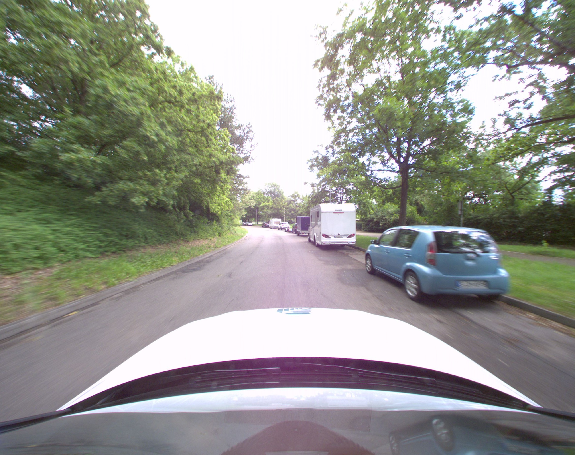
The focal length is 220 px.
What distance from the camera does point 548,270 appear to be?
5727mm

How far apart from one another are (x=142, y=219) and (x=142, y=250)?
6.33ft

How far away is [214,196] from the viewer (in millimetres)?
14607

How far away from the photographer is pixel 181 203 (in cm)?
1014

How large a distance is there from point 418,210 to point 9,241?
38706mm

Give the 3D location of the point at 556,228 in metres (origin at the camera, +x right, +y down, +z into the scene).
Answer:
(17.85, 0.13, 14.52)

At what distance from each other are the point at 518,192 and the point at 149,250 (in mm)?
28827

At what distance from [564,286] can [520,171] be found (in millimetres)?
19919

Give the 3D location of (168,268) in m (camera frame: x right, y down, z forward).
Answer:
(-4.15, 1.41, 7.24)

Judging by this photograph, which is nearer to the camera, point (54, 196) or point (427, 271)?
point (427, 271)

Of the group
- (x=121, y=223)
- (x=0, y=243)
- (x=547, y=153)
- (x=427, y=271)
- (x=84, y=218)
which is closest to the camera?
(x=427, y=271)

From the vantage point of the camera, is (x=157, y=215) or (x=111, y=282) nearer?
(x=111, y=282)

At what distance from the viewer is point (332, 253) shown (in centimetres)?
1148

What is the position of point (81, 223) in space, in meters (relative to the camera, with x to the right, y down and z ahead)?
(-6.33, -0.08, 6.49)

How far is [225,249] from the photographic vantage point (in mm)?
13899

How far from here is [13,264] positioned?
14.6 feet

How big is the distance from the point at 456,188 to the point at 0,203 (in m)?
23.6

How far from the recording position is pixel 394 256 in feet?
16.9

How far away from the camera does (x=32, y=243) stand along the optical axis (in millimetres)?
4981

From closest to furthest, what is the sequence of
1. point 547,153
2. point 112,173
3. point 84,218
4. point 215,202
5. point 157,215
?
1. point 84,218
2. point 112,173
3. point 157,215
4. point 215,202
5. point 547,153

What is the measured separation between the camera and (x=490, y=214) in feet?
59.0

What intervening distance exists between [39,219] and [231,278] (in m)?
5.05

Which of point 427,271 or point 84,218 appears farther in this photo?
point 84,218
